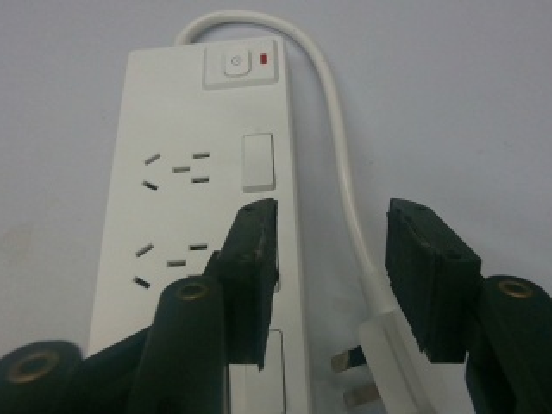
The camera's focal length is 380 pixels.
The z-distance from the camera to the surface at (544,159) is 17.9 centimetres.
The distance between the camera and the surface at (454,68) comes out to 20.6 centimetres.
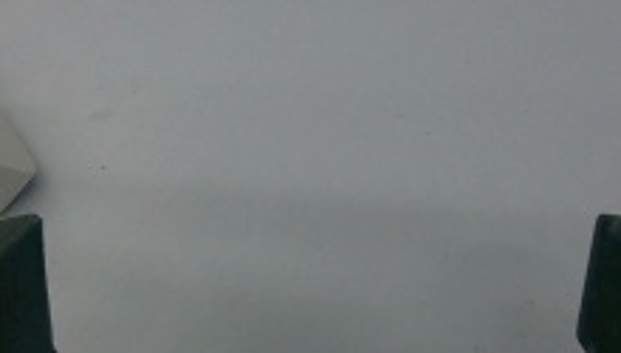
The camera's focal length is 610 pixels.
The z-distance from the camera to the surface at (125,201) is 15.0 centimetres.
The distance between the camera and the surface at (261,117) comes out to 16.4 centimetres.
